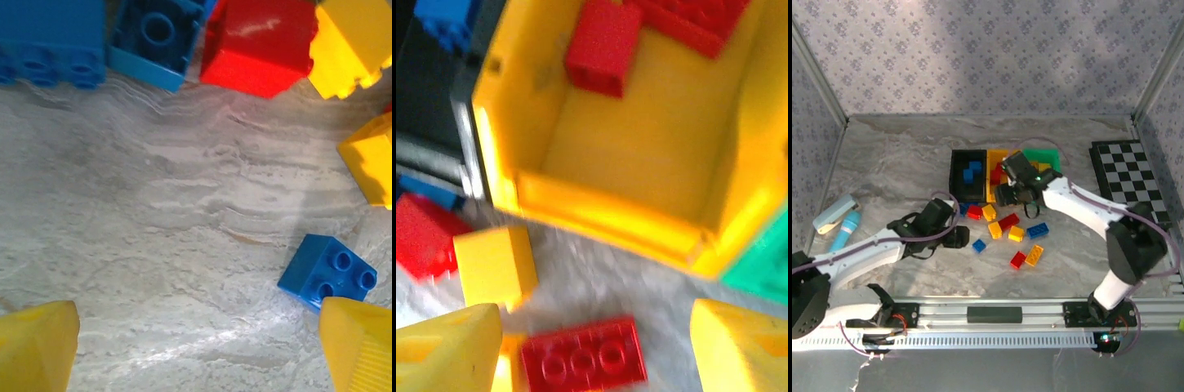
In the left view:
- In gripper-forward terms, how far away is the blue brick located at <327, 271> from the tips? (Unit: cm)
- around 4.7 centimeters
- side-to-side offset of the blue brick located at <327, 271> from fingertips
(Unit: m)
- right 0.059 meters
